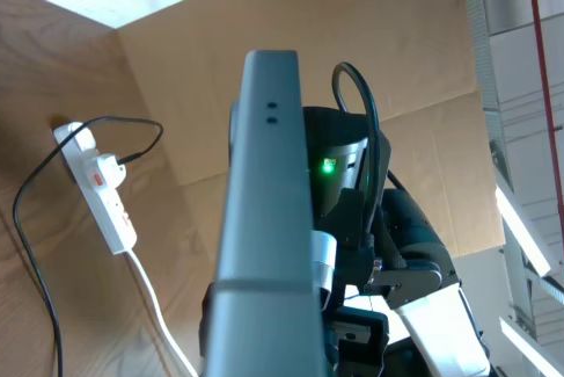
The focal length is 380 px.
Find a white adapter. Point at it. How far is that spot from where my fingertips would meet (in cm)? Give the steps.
Where the fingertips would meet: pixel (262, 342), depth ≈ 9.5 cm
White adapter: pixel (99, 174), depth ≈ 53.4 cm
Forward = object depth - fingertip depth = 53.4 - 9.5 = 43.9 cm
Right of the fingertips ≈ -23.7 cm
Down from the fingertips ≈ -8.3 cm
Total distance = √(forward² + right² + down²) = √(43.9² + (-23.7)² + (-8.3)²) = 50.6 cm
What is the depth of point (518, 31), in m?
2.918
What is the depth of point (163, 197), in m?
0.884
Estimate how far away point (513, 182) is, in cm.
324.2
